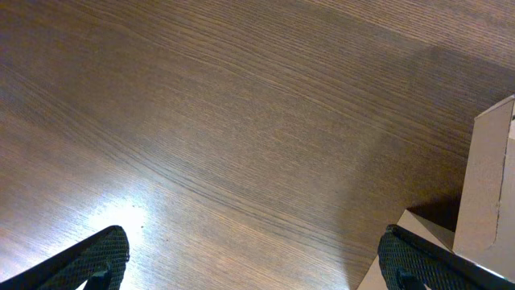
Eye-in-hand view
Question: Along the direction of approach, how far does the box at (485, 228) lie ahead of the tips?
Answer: 7.2 centimetres

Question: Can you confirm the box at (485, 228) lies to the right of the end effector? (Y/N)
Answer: Y

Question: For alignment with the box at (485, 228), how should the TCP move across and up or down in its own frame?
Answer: right: 16.6 centimetres; down: 6.4 centimetres

